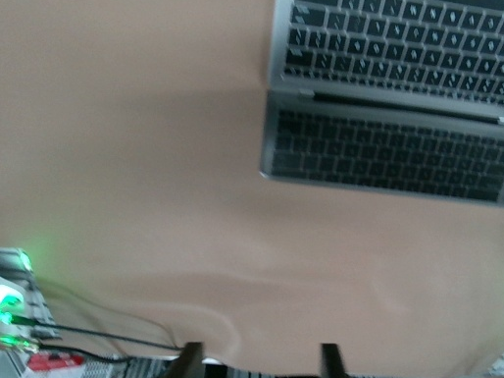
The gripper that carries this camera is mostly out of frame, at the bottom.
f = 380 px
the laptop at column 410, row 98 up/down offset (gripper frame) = Up 0.167m
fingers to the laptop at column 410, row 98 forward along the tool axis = 0.245m
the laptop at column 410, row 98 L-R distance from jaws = Right 0.140m
